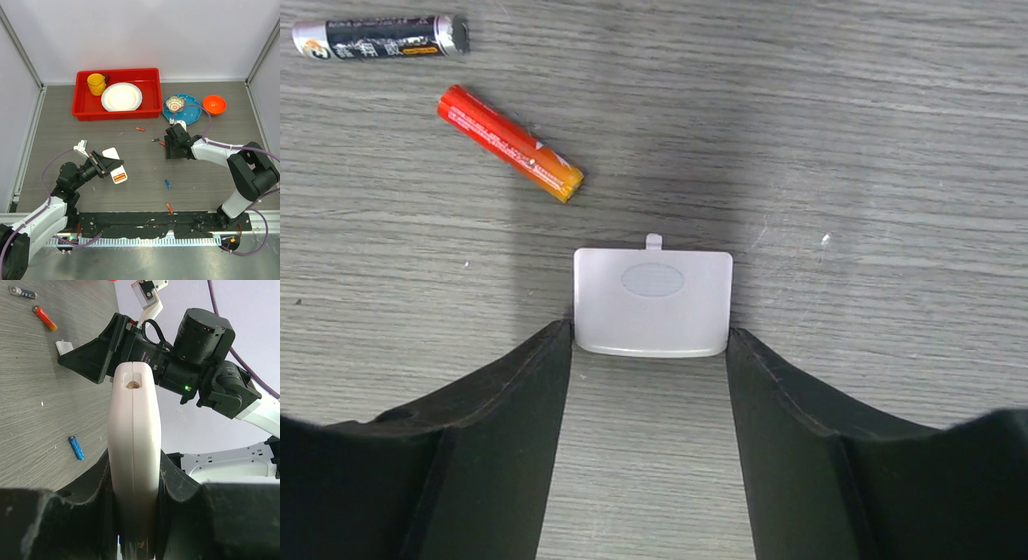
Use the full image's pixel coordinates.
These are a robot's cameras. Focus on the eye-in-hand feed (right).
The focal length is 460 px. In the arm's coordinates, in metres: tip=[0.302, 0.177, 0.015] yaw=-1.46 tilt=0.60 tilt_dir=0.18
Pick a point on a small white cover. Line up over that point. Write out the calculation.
Small white cover: pixel (653, 301)
Spot straight below the gripper: (647, 334)
Error right in the image ≈ 0.003 m
Error up in the image ≈ 0.014 m
Image right, in the arm's axes = (cos(yaw), sin(yaw)) = (cos(-1.46), sin(-1.46)) = (0.111, -0.994)
Image up, in the arm's axes = (-sin(yaw), cos(yaw)) = (0.994, 0.111)
Move = error right × image right + error up × image up = 0.003 × (0.111, -0.994) + 0.014 × (0.994, 0.111) = (0.014, -0.001) m
Goal = tip + move = (0.302, 0.177) + (0.014, -0.001) = (0.316, 0.176) m
Distance to move = √(0.014² + (-0.001)²) = 0.014 m
Lined up to begin with (within 0.02 m)? 0.014 < 0.02, so yes
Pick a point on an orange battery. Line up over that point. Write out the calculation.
Orange battery: pixel (510, 143)
Spot straight below the gripper: (647, 334)
Error right in the image ≈ -0.036 m
Error up in the image ≈ 0.059 m
Image right, in the arm's axes = (cos(yaw), sin(yaw)) = (cos(-1.46), sin(-1.46)) = (0.111, -0.994)
Image up, in the arm's axes = (-sin(yaw), cos(yaw)) = (0.994, 0.111)
Move = error right × image right + error up × image up = -0.036 × (0.111, -0.994) + 0.059 × (0.994, 0.111) = (0.055, 0.042) m
Goal = tip + move = (0.302, 0.177) + (0.055, 0.042) = (0.357, 0.219) m
Distance to move = √(0.055² + 0.042²) = 0.069 m
Lined up to begin with (within 0.02 m)? 0.069 ≥ 0.02, so no
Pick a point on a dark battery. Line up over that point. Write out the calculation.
Dark battery: pixel (381, 37)
Spot straight below the gripper: (647, 334)
Error right in the image ≈ -0.068 m
Error up in the image ≈ 0.086 m
Image right, in the arm's axes = (cos(yaw), sin(yaw)) = (cos(-1.46), sin(-1.46)) = (0.111, -0.994)
Image up, in the arm's axes = (-sin(yaw), cos(yaw)) = (0.994, 0.111)
Move = error right × image right + error up × image up = -0.068 × (0.111, -0.994) + 0.086 × (0.994, 0.111) = (0.078, 0.077) m
Goal = tip + move = (0.302, 0.177) + (0.078, 0.077) = (0.380, 0.254) m
Distance to move = √(0.078² + 0.077²) = 0.110 m
Lined up to begin with (within 0.02 m)? 0.110 ≥ 0.02, so no
